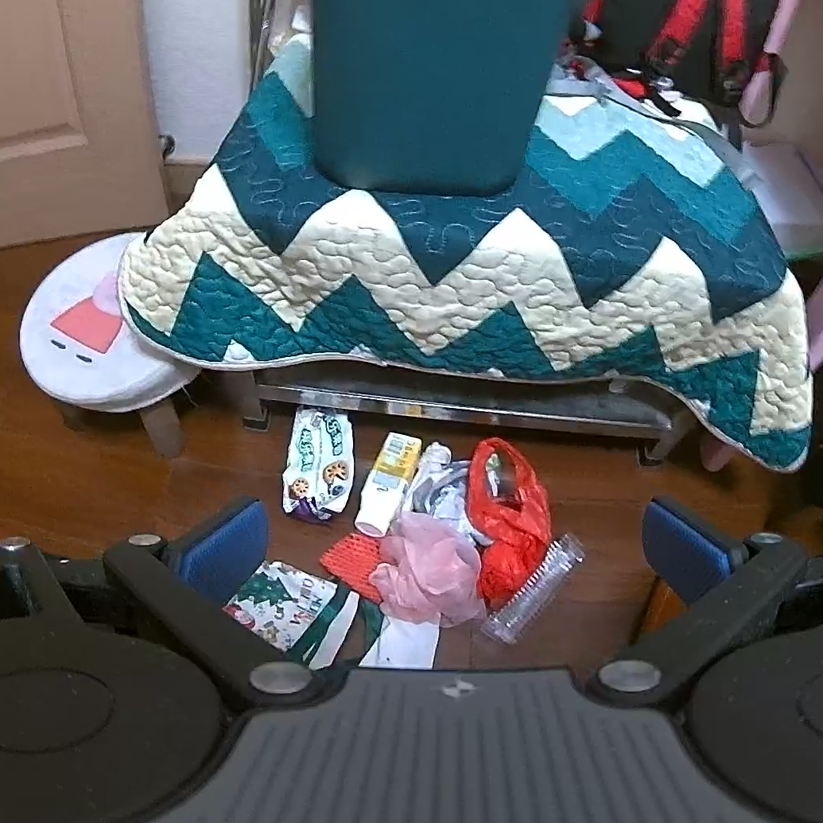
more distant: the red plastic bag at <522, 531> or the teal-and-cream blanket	the red plastic bag
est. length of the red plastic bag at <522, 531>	184 mm
